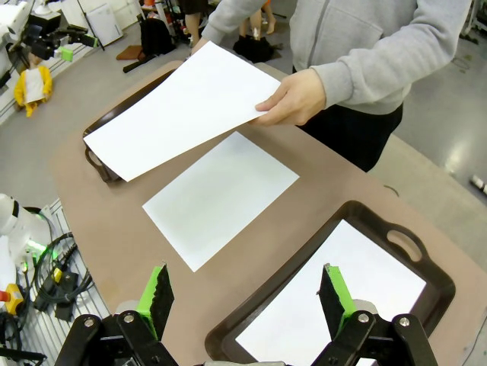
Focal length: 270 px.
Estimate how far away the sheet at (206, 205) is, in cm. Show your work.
True size ≈ 29.3 cm
Edges: (167, 240), (266, 152)
Size in pixels = √((266 − 167)² + (240 − 152)²) = 132 px
Distance from the camera = focal length × true size / size in pixels = 270 × 29.3 / 132 = 59.9 cm
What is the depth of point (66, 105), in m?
2.647
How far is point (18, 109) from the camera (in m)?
3.038
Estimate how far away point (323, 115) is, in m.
0.767
